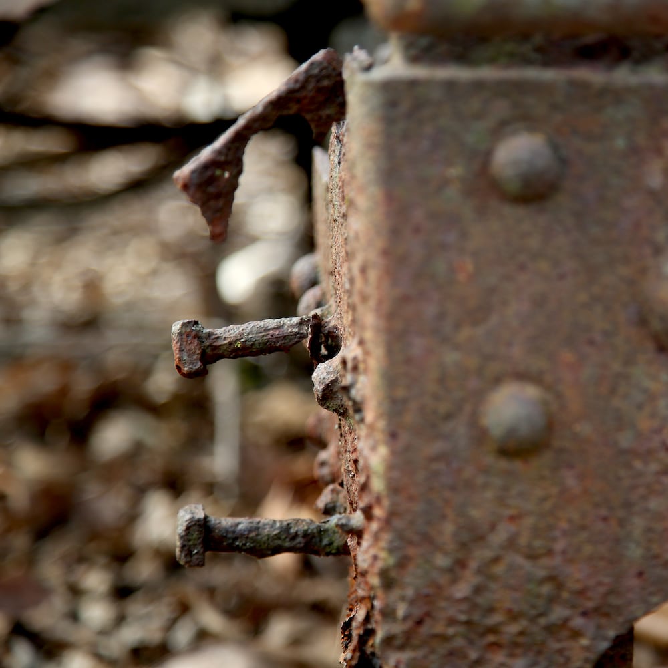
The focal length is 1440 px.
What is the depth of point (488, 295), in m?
0.561
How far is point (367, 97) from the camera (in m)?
0.555
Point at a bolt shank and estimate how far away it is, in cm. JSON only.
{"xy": [254, 339], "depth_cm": 69.4}
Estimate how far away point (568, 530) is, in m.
0.571
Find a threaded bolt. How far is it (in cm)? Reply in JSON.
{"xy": [260, 536], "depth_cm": 62.5}
